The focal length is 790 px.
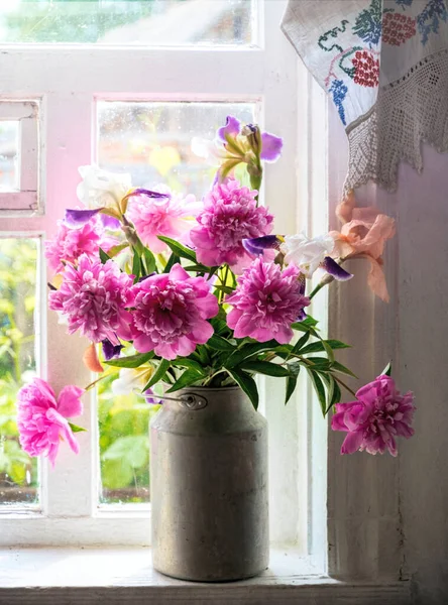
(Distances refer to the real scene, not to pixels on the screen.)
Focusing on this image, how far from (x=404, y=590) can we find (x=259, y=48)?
3.15ft

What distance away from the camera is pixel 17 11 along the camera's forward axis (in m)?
1.44

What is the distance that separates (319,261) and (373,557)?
0.53m

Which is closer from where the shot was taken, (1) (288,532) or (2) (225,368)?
(2) (225,368)

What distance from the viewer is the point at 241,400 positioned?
122cm

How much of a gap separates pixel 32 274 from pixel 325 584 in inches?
28.7

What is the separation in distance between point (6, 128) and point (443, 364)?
2.83ft

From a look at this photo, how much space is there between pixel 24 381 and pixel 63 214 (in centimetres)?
31

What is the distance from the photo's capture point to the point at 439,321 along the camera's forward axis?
127 cm

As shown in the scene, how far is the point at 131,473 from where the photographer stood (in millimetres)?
1449

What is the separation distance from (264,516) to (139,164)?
2.14ft

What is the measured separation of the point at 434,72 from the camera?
3.87 feet

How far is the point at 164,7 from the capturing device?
4.76 ft

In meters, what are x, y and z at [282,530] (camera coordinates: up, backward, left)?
(-0.41, -1.43, -0.10)

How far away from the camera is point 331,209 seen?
4.12 ft

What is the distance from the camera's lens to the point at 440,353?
4.18 feet

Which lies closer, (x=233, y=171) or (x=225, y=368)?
(x=225, y=368)

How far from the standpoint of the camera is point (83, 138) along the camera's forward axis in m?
1.40

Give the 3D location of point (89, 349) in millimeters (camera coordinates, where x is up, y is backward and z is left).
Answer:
(-73, -1237, 210)

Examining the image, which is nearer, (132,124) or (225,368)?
(225,368)

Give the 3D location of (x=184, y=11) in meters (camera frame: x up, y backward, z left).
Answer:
(0.53, -1.45, 0.07)
